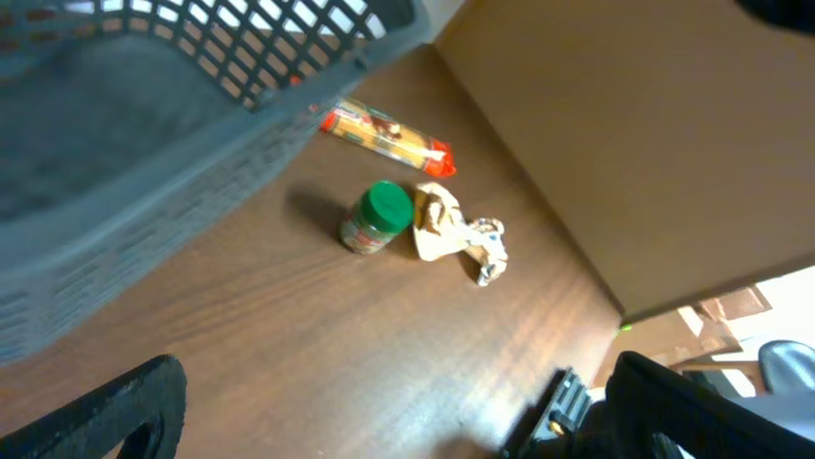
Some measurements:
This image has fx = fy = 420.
Give me the fingertip distance to the green-lidded jar. Reply in plain English.
From the fingertips, the distance to the green-lidded jar comes to 40.7 centimeters.
